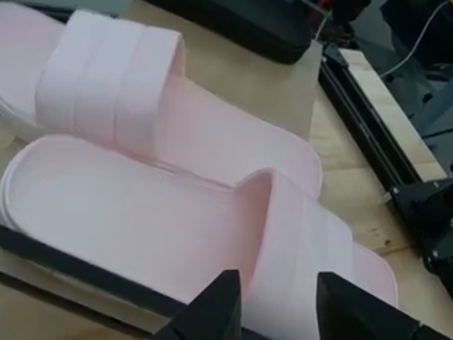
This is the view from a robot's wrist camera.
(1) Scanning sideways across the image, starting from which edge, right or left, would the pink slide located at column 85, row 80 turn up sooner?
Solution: left
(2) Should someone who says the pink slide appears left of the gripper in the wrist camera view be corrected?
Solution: no
